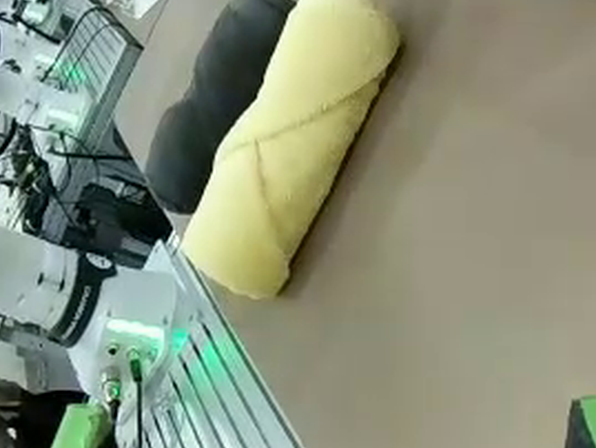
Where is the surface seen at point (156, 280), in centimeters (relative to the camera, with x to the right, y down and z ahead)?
(-19.2, 7.6, 108.1)

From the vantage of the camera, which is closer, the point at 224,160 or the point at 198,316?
the point at 224,160

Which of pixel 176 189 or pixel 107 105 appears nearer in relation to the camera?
pixel 176 189

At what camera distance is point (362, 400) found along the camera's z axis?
0.454m

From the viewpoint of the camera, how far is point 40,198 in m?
2.196

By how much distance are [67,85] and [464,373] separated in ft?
7.147

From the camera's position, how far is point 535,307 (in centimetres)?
37.0

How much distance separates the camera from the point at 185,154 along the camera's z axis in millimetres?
670

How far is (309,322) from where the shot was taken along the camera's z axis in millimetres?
530

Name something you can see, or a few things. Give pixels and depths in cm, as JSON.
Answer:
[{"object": "yellow towel", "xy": [289, 134], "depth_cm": 52.9}]

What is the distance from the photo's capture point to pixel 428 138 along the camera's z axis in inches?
19.26

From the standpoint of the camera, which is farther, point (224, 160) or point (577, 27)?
point (224, 160)

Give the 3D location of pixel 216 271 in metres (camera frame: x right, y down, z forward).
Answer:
(-0.056, 0.032, 0.544)

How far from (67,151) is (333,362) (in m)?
1.671

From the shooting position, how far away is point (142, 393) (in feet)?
3.381

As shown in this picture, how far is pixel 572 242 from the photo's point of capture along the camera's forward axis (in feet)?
1.190

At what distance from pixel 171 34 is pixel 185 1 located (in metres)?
0.054

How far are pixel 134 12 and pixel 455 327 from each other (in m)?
1.930
